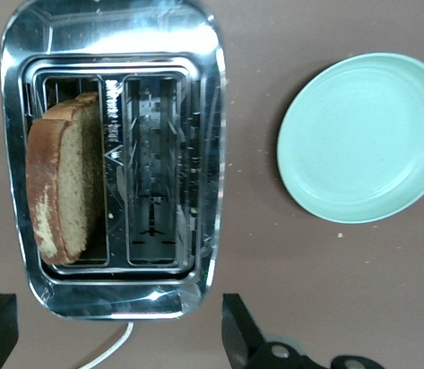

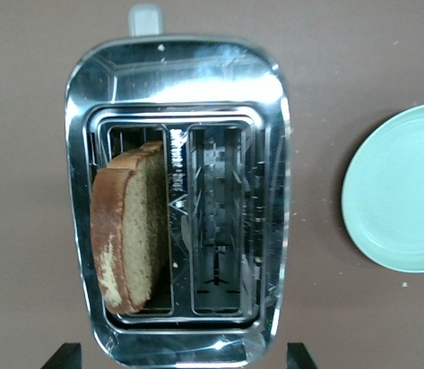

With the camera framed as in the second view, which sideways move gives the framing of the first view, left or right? right
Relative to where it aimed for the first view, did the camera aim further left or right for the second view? left
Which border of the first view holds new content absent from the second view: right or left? right
